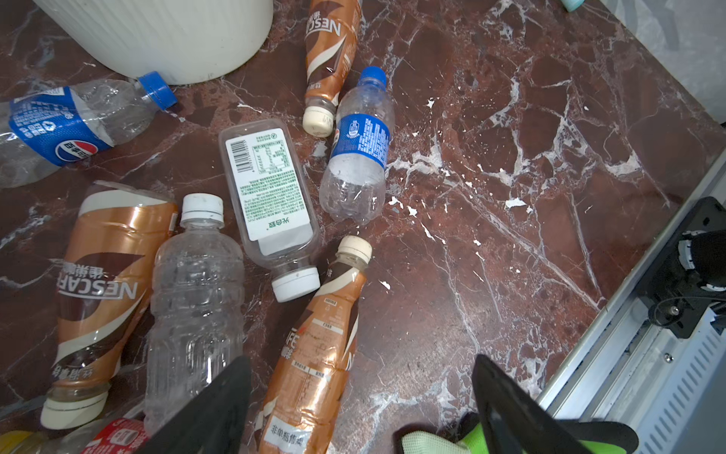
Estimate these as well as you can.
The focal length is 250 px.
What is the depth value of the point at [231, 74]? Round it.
12 inches
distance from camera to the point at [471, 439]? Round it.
9 inches
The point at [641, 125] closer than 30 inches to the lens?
yes
